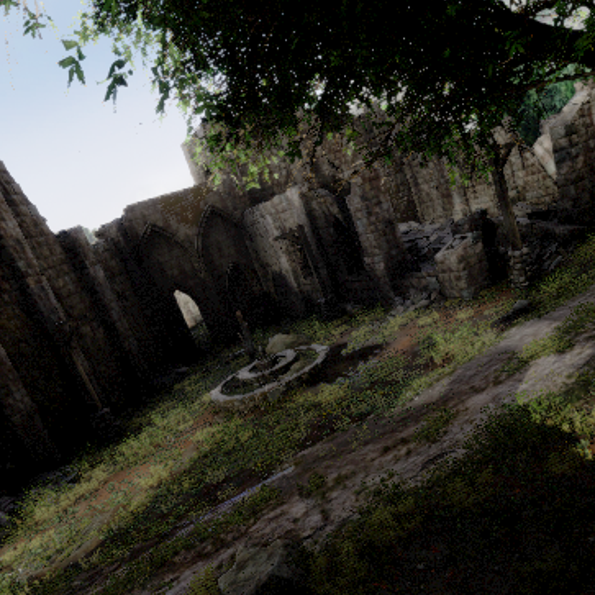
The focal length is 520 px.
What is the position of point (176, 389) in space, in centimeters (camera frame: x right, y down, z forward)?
(-541, 421, 2450)

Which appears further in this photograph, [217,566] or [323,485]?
[323,485]

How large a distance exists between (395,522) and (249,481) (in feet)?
14.5

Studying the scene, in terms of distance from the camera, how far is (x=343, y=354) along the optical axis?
17880 millimetres

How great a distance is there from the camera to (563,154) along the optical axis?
20823 mm

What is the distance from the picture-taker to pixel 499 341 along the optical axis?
13.1m

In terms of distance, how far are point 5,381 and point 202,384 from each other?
7055 mm

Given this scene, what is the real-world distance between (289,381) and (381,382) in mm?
3214

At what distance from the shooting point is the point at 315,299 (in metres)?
30.6

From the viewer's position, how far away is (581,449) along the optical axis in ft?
25.3

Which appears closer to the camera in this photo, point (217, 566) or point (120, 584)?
point (217, 566)

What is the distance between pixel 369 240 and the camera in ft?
73.5

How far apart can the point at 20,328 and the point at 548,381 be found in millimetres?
19075

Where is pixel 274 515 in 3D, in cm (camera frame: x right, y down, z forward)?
(-41, 409, 973)

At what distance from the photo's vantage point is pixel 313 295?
30649mm

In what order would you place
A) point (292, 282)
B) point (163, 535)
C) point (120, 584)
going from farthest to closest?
point (292, 282) > point (163, 535) > point (120, 584)

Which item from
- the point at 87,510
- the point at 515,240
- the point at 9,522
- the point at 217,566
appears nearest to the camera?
the point at 217,566

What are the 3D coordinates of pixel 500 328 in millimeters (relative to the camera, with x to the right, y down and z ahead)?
(5799, 876, 14324)

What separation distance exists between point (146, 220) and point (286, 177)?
9.97m

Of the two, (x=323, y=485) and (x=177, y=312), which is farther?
(x=177, y=312)

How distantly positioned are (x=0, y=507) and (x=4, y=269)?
944cm

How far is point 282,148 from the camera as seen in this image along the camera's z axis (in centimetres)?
3720

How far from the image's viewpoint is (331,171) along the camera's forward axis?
38.7 meters
